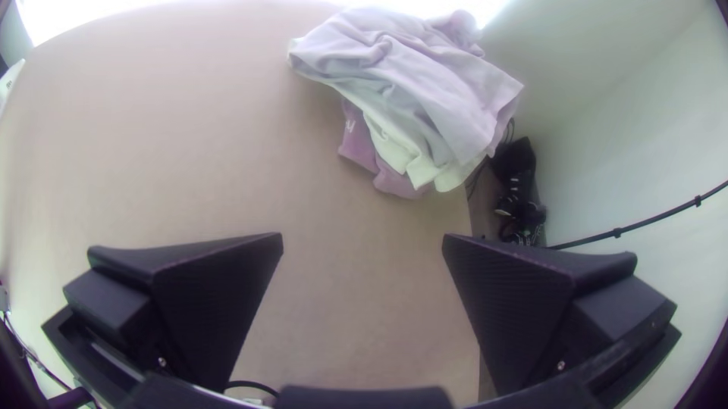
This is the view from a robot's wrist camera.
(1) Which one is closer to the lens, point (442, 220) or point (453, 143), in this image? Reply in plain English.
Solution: Closer: point (453, 143)
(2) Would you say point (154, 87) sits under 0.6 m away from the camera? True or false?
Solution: true
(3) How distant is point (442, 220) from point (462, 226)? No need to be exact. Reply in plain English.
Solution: About 0.04 m.
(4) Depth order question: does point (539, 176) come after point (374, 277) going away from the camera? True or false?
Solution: true
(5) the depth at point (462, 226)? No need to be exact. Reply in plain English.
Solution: Point (462, 226) sits about 0.34 m away.
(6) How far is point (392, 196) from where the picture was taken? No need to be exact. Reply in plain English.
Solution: Depth: 0.32 m.
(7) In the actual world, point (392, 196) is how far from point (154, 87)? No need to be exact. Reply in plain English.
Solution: It comes to 0.38 m.
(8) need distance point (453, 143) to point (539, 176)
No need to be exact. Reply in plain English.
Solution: Straight line: 1.62 m.
